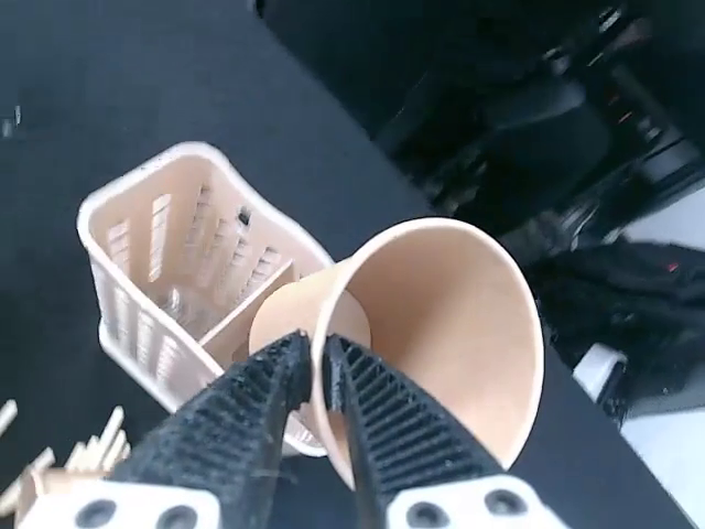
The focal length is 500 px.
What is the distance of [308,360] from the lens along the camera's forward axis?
127 millimetres

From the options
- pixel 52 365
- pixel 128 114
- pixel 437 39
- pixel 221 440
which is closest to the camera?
pixel 221 440

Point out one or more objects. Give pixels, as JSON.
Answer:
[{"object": "paper cup", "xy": [451, 319]}]

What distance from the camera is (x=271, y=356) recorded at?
116mm

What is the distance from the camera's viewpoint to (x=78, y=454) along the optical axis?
298 mm

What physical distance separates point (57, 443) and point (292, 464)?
0.14 metres

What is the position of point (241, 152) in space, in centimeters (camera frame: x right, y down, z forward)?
(-8.6, -8.7, 41.4)

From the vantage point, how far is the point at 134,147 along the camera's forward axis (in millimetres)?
380

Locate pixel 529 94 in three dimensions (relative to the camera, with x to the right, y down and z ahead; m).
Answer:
(0.275, -0.245, 0.754)

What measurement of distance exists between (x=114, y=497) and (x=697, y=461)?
87.7cm

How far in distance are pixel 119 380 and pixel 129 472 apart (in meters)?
0.27

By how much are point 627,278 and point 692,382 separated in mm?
209

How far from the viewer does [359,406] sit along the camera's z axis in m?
0.10

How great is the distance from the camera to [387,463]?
0.09 m

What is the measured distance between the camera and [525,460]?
1.365 feet

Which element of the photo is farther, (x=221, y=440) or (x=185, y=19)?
(x=185, y=19)

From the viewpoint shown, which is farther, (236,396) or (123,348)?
(123,348)

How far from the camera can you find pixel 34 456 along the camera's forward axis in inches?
11.45
